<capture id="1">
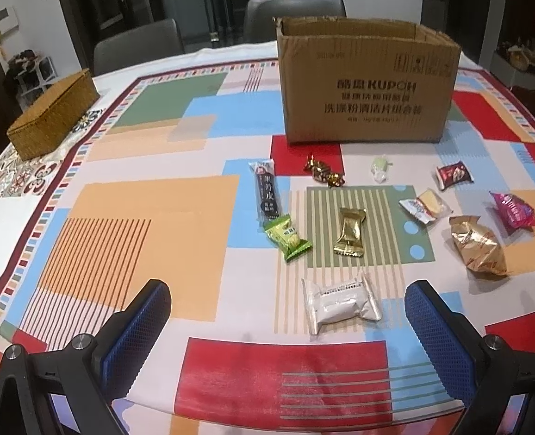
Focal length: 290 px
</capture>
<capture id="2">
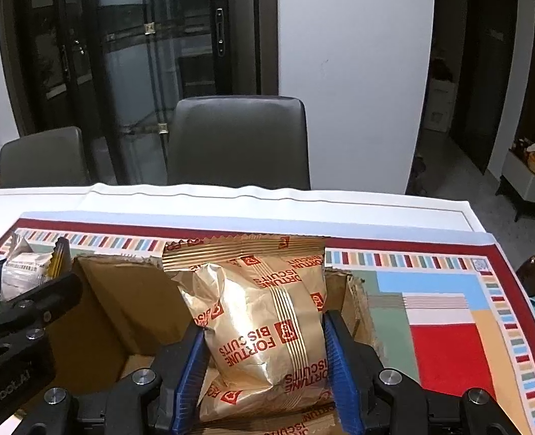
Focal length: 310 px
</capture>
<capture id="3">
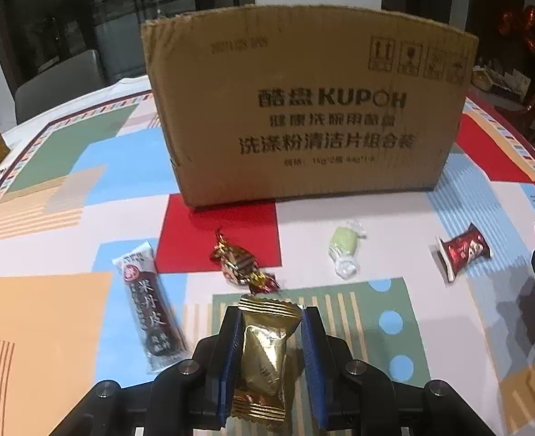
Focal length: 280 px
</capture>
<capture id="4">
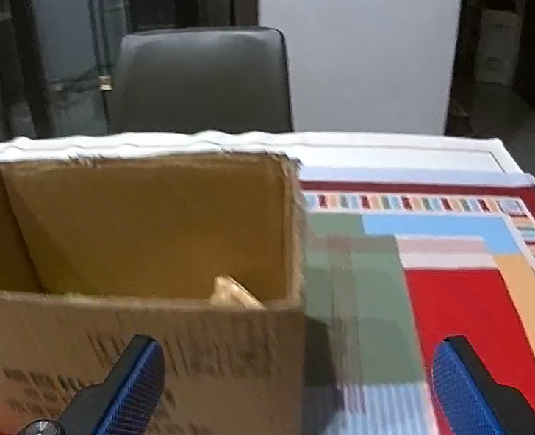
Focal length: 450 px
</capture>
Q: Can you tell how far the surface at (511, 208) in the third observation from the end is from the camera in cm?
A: About 184.8 cm
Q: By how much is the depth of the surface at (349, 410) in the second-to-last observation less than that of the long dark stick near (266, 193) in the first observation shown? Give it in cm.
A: 25.9 cm
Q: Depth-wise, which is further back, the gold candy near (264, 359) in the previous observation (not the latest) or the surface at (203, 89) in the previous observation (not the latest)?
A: The surface at (203, 89) in the previous observation (not the latest)
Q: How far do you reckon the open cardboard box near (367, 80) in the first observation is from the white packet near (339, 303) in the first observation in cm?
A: About 25.6 cm
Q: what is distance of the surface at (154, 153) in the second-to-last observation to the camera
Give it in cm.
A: About 30.9 cm
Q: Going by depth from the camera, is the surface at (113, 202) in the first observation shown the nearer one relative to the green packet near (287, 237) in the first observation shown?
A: No
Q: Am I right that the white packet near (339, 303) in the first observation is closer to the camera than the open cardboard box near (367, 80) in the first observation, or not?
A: Yes
